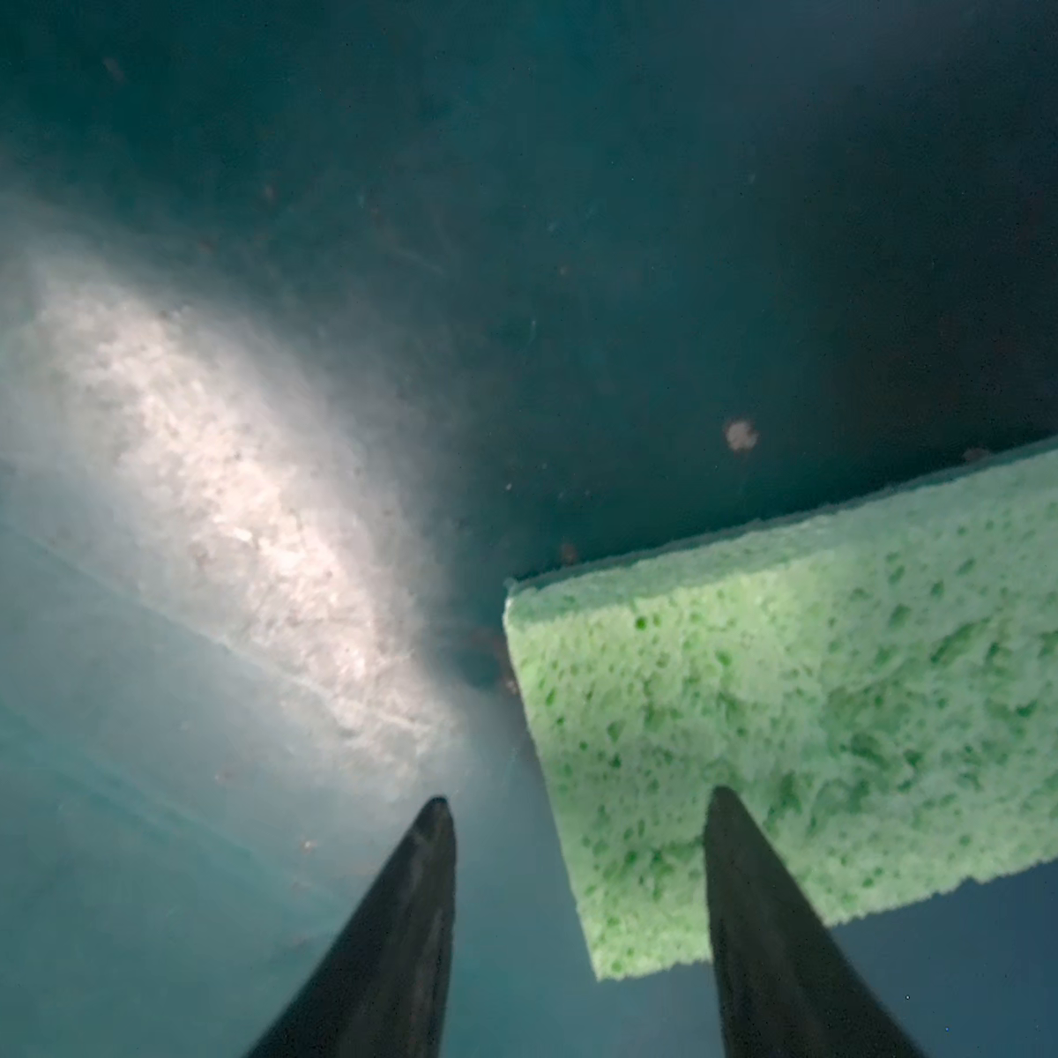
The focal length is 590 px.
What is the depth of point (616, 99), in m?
0.10
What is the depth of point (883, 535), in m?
0.09
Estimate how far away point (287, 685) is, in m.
0.11
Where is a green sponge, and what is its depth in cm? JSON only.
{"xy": [909, 677], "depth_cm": 9.9}
